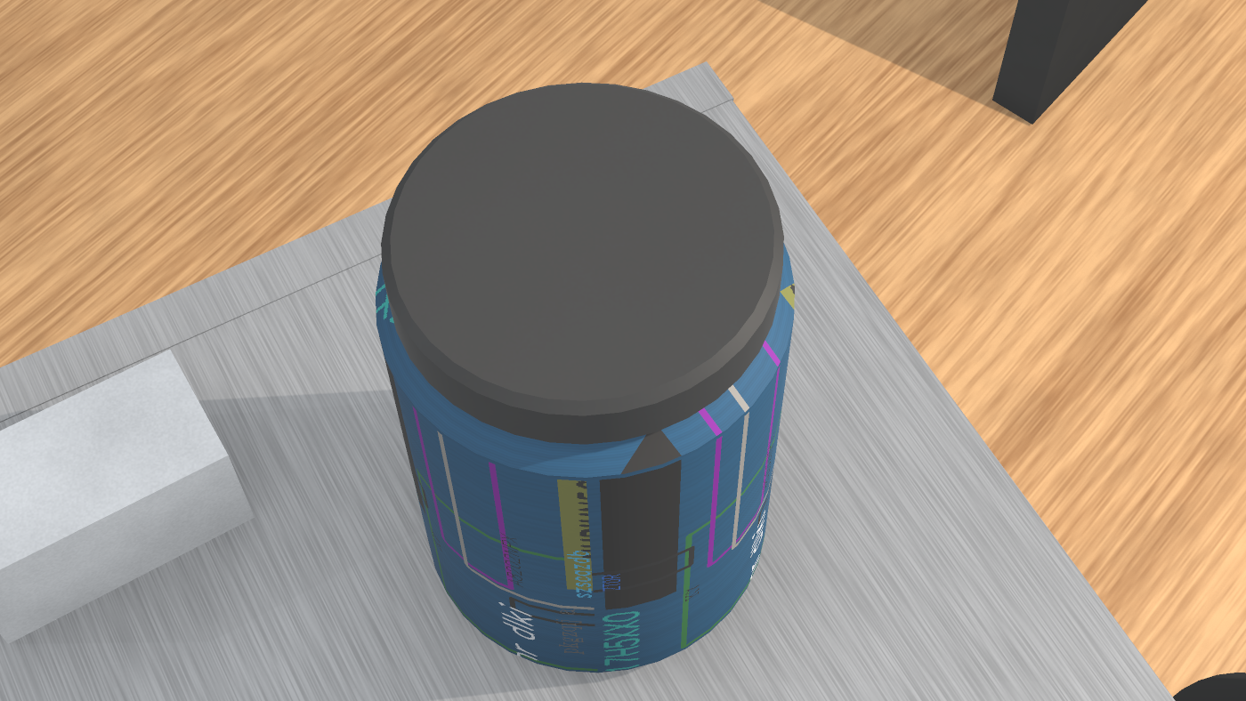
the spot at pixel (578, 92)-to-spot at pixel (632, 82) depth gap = 1.461 m
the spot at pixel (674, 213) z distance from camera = 0.349 m
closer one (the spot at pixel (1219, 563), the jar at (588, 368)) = the jar at (588, 368)
